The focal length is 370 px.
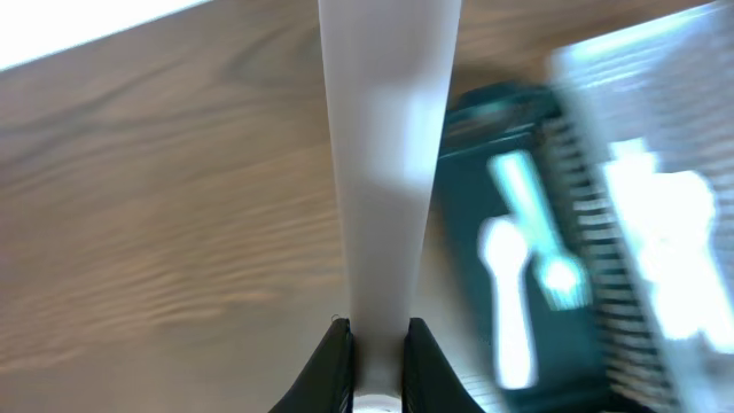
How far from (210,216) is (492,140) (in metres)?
0.303

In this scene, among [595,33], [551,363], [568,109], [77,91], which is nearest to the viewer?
[568,109]

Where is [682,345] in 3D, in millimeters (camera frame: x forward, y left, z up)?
(338, -288, -127)

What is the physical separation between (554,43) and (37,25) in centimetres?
55.6

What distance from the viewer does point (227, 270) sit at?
1.264ft

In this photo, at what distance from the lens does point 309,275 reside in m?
0.378

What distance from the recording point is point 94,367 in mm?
383

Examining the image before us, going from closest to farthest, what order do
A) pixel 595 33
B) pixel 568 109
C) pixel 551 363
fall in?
pixel 568 109 < pixel 551 363 < pixel 595 33

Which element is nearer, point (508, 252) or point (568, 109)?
point (568, 109)

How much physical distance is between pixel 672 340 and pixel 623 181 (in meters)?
0.152

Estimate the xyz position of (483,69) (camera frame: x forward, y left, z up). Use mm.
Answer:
(390, -120, 145)

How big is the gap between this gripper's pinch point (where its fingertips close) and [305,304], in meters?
0.293

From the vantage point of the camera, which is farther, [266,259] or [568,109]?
[266,259]

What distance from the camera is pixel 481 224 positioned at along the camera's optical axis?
1.203 feet

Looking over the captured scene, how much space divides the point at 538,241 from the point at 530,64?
0.184m

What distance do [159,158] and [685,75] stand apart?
21.89 inches

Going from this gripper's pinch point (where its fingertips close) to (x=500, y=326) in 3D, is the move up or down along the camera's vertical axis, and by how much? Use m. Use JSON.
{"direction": "down", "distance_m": 0.079}

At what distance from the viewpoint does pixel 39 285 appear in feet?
1.314

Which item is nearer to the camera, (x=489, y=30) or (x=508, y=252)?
(x=508, y=252)

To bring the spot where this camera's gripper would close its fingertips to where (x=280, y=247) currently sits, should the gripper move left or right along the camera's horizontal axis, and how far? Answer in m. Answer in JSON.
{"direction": "left", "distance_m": 0.090}

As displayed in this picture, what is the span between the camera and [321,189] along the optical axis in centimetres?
38.8

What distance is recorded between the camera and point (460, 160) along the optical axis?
376 mm

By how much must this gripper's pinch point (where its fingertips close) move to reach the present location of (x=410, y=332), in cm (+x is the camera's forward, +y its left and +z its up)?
(-1.3, -1.0, 0.6)

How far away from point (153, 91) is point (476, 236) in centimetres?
39.0

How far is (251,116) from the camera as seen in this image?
1.331 feet

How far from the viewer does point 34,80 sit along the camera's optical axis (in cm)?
43.6

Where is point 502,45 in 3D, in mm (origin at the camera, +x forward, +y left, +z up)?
(392, -142, 171)
